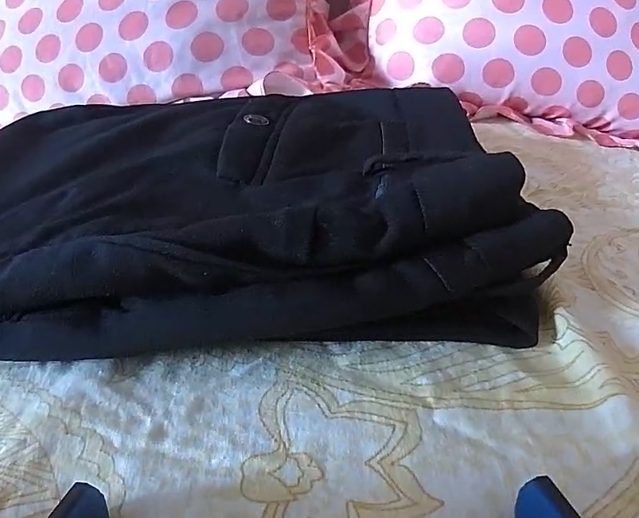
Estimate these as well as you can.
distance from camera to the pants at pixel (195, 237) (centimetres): 13.6
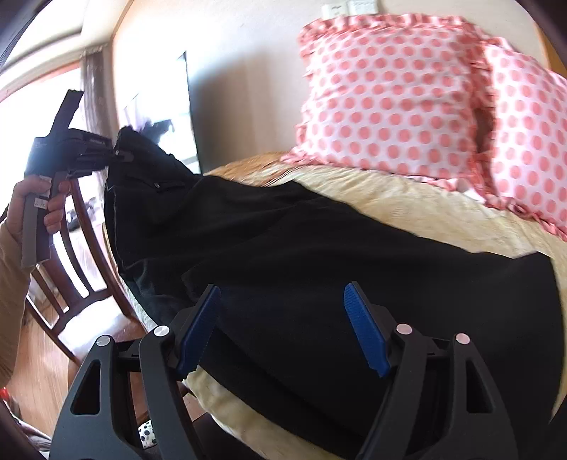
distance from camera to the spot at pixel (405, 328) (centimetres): 7.0
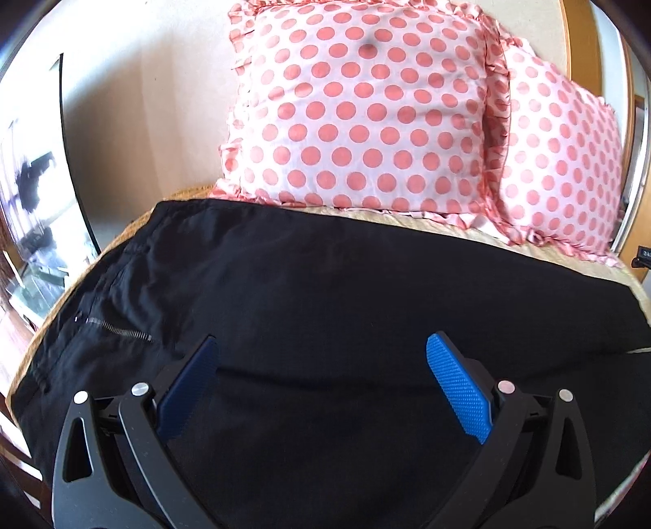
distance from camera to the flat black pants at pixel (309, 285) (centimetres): 22.7
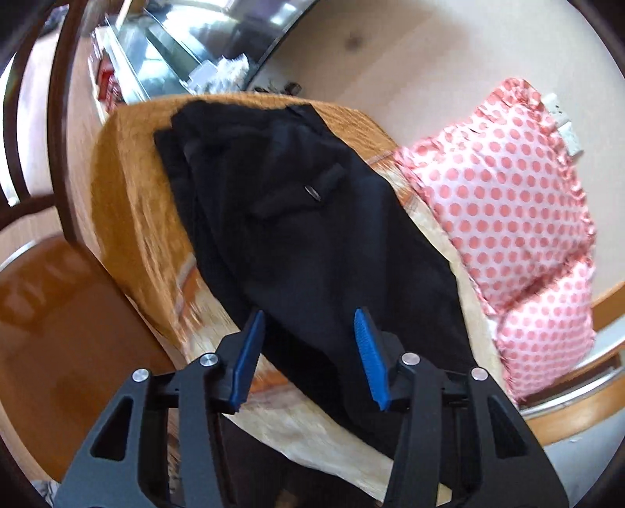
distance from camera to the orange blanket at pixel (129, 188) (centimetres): 13.5
